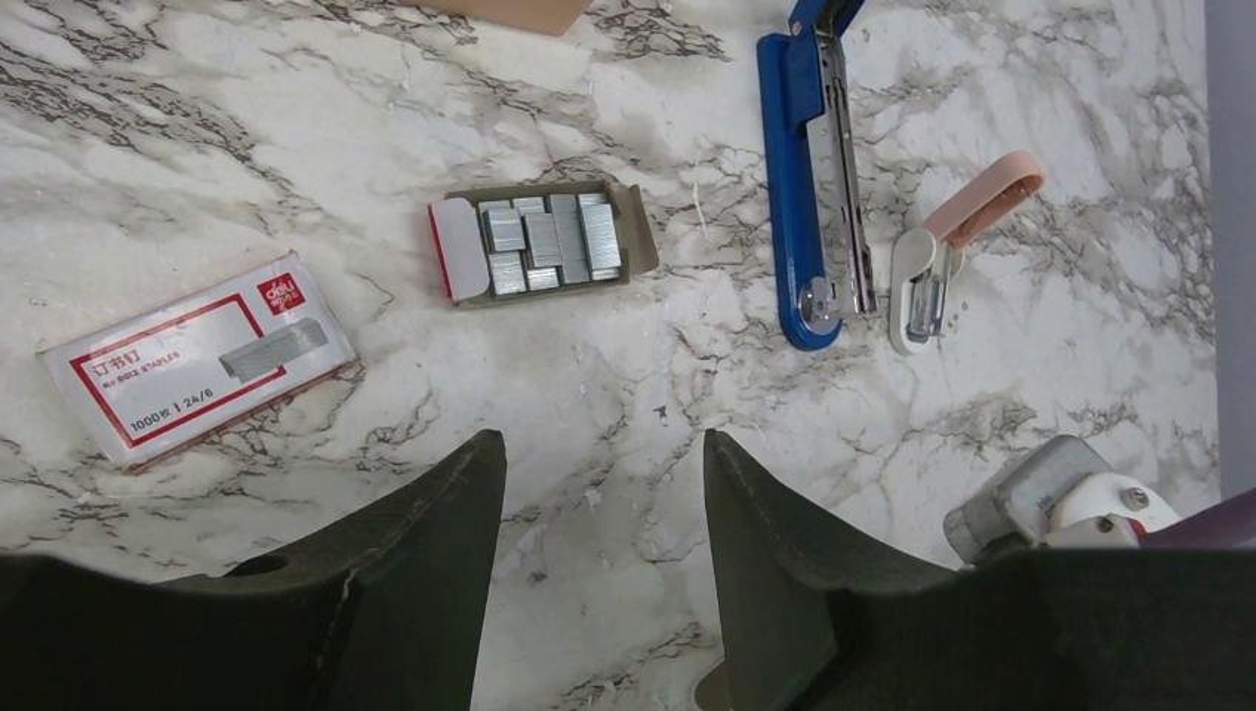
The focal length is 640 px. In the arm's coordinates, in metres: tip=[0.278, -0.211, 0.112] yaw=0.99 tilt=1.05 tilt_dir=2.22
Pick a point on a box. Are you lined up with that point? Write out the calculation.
Box: pixel (168, 376)
Going straight down, the gripper lands at: (476, 435)
Offset right in the image ≈ -0.093 m
Offset up in the image ≈ 0.017 m
Image right, in the arm's axes = (cos(yaw), sin(yaw)) = (cos(0.99), sin(0.99)) = (0.549, 0.836)
Image up, in the arm's axes = (-sin(yaw), cos(yaw)) = (-0.836, 0.549)
Move = offset right × image right + offset up × image up = -0.093 × (0.549, 0.836) + 0.017 × (-0.836, 0.549) = (-0.065, -0.068) m
Target = tip + move = (0.278, -0.211) + (-0.065, -0.068) = (0.213, -0.279) m
Distance to move = √((-0.065)² + (-0.068)²) = 0.094 m
Lined up (within 0.02 m)? 0.094 ≥ 0.02, so no
